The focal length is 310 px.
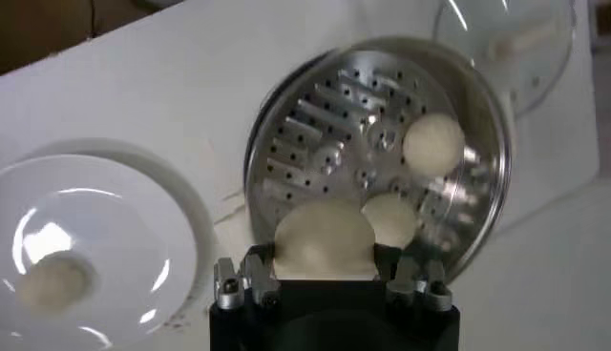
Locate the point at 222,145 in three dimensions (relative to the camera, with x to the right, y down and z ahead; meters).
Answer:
(-0.133, -0.048, 0.482)

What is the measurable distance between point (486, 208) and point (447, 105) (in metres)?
0.13

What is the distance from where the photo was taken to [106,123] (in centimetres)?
44.0

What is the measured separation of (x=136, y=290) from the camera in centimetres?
51.1

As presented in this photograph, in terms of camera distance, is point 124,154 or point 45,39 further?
point 45,39

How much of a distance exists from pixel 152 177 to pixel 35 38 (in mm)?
982

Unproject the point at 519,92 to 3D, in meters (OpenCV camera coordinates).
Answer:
(0.389, -0.157, 0.572)

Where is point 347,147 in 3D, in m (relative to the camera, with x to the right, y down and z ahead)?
(0.047, -0.036, 0.385)

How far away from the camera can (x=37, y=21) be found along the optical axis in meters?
1.02

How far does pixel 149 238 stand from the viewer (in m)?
0.49

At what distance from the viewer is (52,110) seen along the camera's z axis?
0.42 meters

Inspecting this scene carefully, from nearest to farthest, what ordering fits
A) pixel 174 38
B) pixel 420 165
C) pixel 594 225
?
pixel 420 165 → pixel 174 38 → pixel 594 225

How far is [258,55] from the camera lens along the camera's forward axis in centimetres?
46.2

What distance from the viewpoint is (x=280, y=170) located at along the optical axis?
371 millimetres

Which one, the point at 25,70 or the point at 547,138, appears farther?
the point at 547,138

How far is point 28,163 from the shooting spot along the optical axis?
1.363 feet

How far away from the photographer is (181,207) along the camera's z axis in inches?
19.39

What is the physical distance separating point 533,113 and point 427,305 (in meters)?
0.61

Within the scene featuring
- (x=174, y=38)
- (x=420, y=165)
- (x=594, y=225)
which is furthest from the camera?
(x=594, y=225)

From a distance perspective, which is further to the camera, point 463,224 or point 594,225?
point 594,225

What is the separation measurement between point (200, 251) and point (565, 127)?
0.74 meters

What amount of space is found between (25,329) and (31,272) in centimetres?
9.0

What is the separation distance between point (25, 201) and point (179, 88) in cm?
26.8
